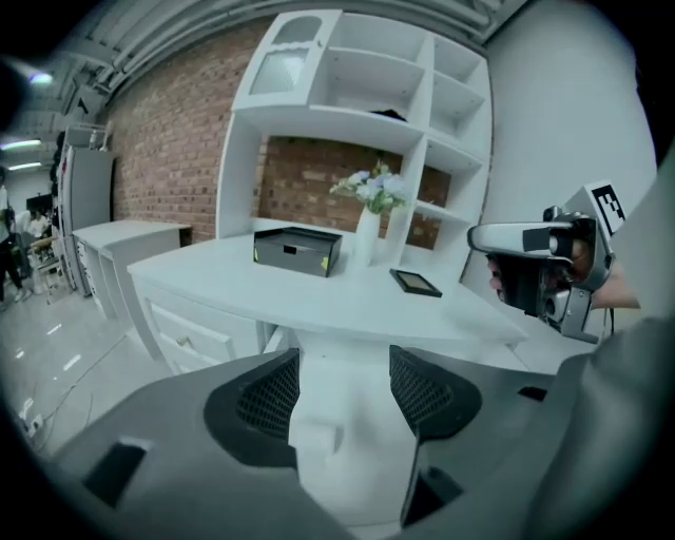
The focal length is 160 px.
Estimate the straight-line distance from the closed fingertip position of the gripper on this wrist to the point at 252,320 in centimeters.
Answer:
17.9

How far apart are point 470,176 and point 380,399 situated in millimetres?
807

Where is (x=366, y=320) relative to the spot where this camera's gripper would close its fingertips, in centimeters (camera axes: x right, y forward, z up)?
(3.1, 13.5, -2.6)

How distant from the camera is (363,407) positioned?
0.704 ft

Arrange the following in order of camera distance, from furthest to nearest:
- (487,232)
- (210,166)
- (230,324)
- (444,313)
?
(210,166) → (444,313) → (230,324) → (487,232)

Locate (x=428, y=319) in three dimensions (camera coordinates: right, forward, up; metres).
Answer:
(0.164, 0.274, -0.092)

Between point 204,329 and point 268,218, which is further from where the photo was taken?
point 268,218

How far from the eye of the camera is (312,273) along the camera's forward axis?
370mm

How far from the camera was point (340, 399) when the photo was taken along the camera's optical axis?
8.83 inches

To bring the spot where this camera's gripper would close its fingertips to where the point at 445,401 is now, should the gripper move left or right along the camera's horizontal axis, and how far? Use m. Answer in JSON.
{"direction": "right", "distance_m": 0.030}

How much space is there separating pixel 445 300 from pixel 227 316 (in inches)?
18.92

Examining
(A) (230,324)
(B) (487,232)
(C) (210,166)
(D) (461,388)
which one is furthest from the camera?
(C) (210,166)

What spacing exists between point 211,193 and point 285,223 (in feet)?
1.76

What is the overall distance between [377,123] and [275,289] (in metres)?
0.60

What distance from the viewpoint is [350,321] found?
0.770ft

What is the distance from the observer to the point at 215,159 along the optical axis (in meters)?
0.66

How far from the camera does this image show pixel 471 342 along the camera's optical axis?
8.82 inches

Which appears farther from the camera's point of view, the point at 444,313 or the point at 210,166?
the point at 210,166

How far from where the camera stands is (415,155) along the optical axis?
47.7cm

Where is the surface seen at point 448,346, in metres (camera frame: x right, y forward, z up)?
(0.181, 0.226, -0.129)

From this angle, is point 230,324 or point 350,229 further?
point 350,229

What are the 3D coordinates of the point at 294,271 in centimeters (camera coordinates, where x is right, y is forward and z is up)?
(-11.3, 37.3, -0.3)

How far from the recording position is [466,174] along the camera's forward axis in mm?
515

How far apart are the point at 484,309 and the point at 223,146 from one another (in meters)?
1.38

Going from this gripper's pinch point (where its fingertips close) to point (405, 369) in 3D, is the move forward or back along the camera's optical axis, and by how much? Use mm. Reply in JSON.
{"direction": "back", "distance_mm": 35}

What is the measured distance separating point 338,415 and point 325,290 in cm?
22.0

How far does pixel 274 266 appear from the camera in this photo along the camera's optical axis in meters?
0.37
